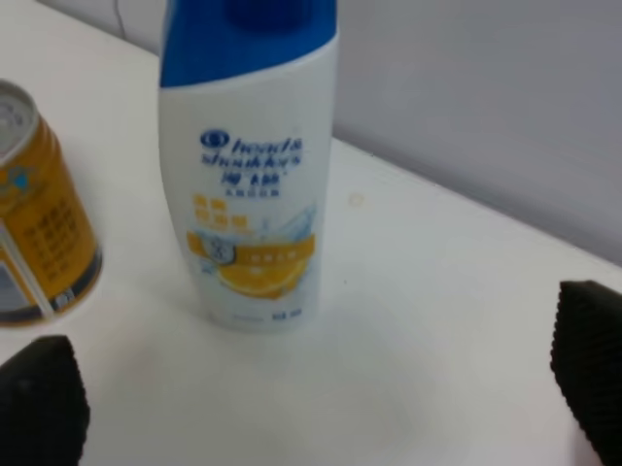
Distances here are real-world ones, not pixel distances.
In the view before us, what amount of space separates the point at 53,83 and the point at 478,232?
29.2cm

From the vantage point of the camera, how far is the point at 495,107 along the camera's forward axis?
1.011ft

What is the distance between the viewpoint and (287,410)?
0.851ft

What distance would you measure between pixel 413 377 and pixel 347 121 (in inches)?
6.82

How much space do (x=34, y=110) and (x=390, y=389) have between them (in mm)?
189

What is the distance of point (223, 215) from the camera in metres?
0.206

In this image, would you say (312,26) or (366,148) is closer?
(312,26)

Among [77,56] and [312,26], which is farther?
[77,56]

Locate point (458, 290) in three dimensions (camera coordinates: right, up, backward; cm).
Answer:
(7.7, -2.8, -30.3)

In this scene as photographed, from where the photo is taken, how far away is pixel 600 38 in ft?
0.839

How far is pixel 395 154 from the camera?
37.1cm

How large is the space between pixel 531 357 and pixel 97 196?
24.5 cm

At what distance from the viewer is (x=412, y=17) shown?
29.4 centimetres

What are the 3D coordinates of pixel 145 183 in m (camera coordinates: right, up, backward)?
(-0.095, 0.032, -0.343)

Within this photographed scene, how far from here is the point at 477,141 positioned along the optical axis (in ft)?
1.082

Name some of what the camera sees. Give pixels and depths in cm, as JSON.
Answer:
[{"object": "bottle", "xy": [252, 184], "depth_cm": 19.4}]

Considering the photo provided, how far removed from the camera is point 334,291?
11.80 inches

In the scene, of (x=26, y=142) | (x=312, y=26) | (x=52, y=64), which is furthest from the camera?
(x=52, y=64)
